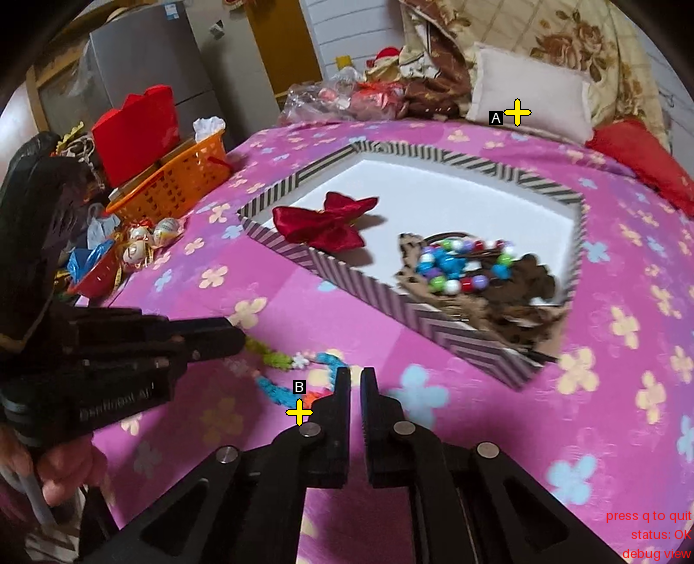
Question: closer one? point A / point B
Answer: point B

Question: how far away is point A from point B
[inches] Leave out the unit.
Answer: 34.5

